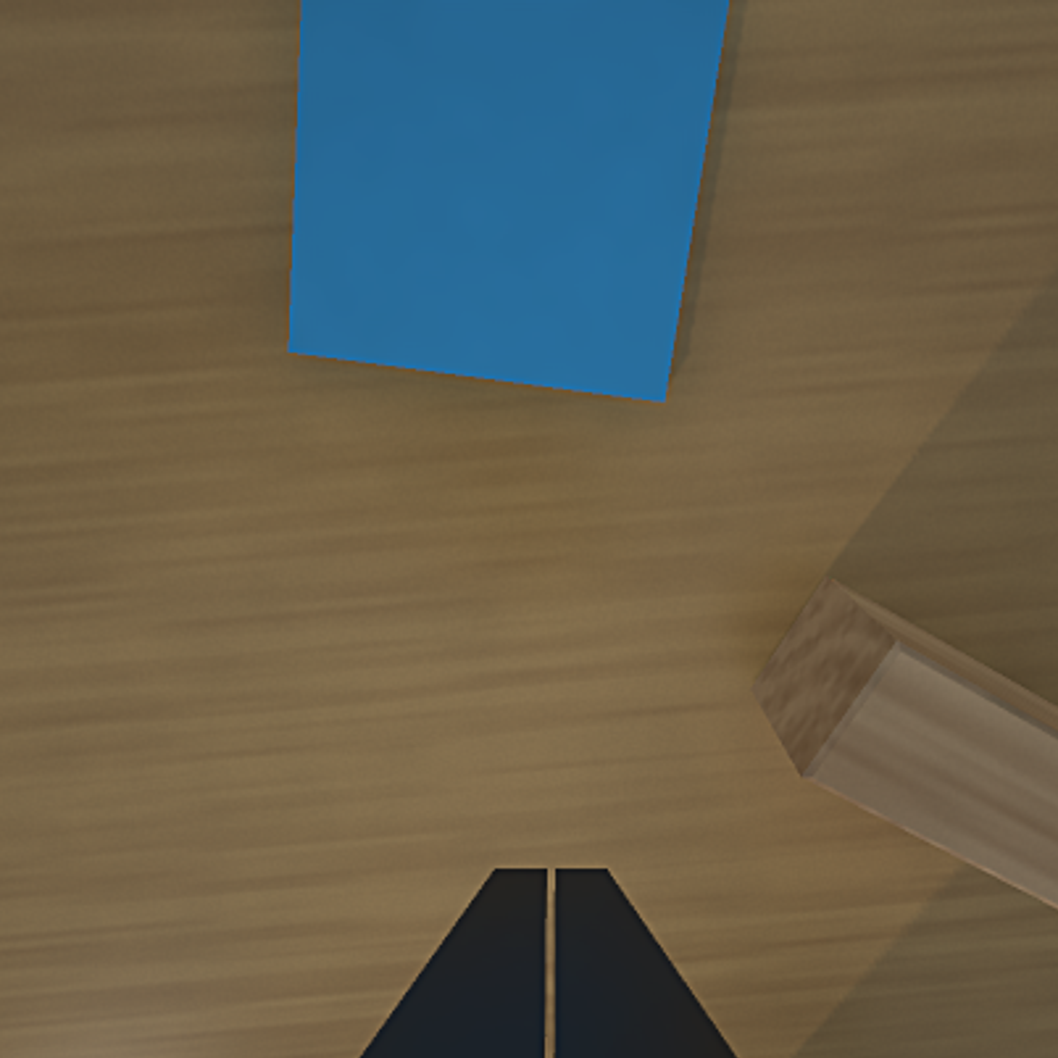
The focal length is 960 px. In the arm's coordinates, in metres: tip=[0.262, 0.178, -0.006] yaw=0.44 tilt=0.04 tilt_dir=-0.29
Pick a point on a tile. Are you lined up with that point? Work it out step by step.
Tile: at (501, 185)
Spot straight below the gripper: (540, 677)
Gap right in the picture ≈ -0.007 m
Gap up in the picture ≈ 0.081 m
Picture right, in the arm's axes = (cos(yaw), sin(yaw)) = (cos(0.44), sin(0.44)) = (0.905, 0.426)
Picture up, in the arm's axes = (-sin(yaw), cos(yaw)) = (-0.426, 0.905)
Move = gap right × picture right + gap up × picture up = -0.007 × (0.905, 0.426) + 0.081 × (-0.426, 0.905) = (-0.041, 0.070) m
Target = tip + move = (0.262, 0.178) + (-0.041, 0.070) = (0.221, 0.248) m
Length of the move = √((-0.041)² + 0.070²) = 0.081 m
Lined up (within 0.02 m)? 0.081 ≥ 0.02, so no
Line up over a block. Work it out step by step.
Block: at (982, 767)
Spot straight below the gripper: (540, 677)
Gap right in the picture ≈ 0.065 m
Gap up in the picture ≈ 0.000 m
Picture right, in the arm's axes = (cos(yaw), sin(yaw)) = (cos(0.44), sin(0.44)) = (0.905, 0.426)
Picture up, in the arm's axes = (-sin(yaw), cos(yaw)) = (-0.426, 0.905)
Move = gap right × picture right + gap up × picture up = 0.065 × (0.905, 0.426) + 0.000 × (-0.426, 0.905) = (0.059, 0.028) m
Target = tip + move = (0.262, 0.178) + (0.059, 0.028) = (0.321, 0.206) m
Length of the move = √(0.059² + 0.028²) = 0.065 m
Lined up to begin with (within 0.02 m)? 0.065 ≥ 0.02, so no
